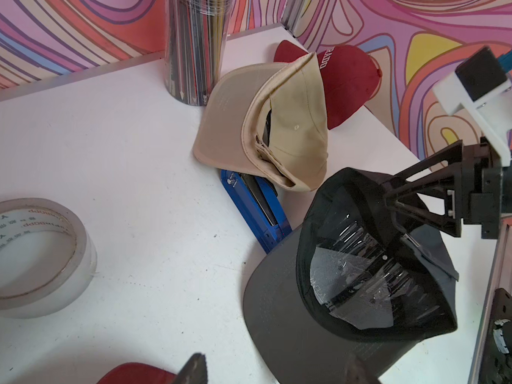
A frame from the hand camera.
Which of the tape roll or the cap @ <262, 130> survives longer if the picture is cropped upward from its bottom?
the cap
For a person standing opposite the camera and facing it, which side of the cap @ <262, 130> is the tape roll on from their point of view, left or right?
right
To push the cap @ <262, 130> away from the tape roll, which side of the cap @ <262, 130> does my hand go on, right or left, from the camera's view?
left
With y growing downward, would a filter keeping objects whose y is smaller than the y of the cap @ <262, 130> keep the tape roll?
no
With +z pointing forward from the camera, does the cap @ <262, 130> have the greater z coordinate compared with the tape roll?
yes
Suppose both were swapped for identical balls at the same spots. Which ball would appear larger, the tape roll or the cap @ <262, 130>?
the tape roll
